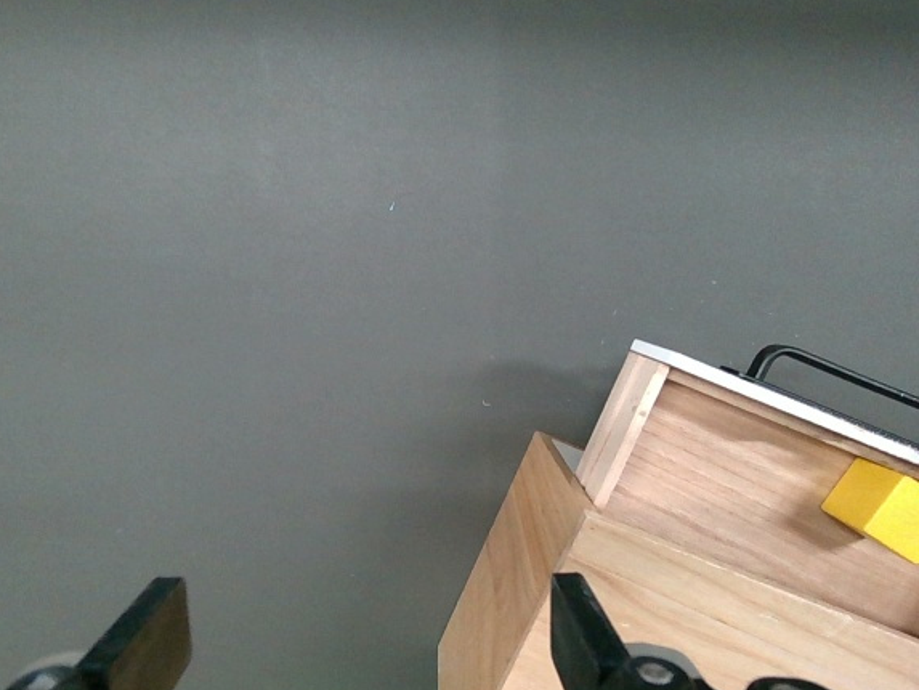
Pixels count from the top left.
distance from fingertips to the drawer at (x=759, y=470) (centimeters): 40.9
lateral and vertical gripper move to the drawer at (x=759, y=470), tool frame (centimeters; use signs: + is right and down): 27.4, 3.3
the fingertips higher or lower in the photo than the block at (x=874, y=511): lower
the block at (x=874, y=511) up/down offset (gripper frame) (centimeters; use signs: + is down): 5.0
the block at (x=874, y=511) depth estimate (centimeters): 42.4
